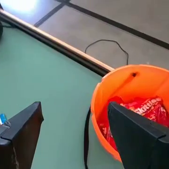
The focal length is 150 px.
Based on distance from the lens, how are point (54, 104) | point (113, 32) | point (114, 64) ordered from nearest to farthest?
point (54, 104)
point (114, 64)
point (113, 32)

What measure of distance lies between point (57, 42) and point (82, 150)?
333 millimetres

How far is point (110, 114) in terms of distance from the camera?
0.341ft

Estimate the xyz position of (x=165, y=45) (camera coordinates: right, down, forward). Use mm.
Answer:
(767, -374, 1565)

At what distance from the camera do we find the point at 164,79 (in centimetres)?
31.0

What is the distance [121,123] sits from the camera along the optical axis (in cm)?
9.0

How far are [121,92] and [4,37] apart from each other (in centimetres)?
45.1

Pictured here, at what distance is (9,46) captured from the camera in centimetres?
50.2

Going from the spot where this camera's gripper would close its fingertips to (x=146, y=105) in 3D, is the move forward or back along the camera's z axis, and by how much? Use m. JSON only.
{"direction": "forward", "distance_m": 0.224}

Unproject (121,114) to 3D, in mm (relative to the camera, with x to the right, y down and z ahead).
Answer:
(21, 17, 90)

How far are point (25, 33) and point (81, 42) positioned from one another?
3.567 ft

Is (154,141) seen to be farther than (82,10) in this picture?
No

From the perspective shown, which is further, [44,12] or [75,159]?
[44,12]

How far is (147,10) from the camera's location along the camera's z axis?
71.54 inches

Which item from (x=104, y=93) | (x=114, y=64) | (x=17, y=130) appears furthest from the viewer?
(x=114, y=64)

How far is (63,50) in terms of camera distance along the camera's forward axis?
1.580ft

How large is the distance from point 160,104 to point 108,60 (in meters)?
1.17

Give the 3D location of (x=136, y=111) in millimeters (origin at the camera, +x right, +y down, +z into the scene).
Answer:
(105, 55, 327)

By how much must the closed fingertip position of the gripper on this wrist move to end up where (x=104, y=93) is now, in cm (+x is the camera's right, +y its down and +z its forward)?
(4.5, -0.1, 21.3)

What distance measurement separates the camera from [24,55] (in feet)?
1.59

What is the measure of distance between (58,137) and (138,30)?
1597mm

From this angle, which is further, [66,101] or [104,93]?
[66,101]

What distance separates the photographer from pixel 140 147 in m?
0.07

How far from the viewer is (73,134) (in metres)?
0.37

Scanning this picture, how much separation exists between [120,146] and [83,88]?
0.34 m

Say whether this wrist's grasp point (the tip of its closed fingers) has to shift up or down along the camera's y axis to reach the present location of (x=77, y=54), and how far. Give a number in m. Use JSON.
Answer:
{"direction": "up", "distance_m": 0.112}

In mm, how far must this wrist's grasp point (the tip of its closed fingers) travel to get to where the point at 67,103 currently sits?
302
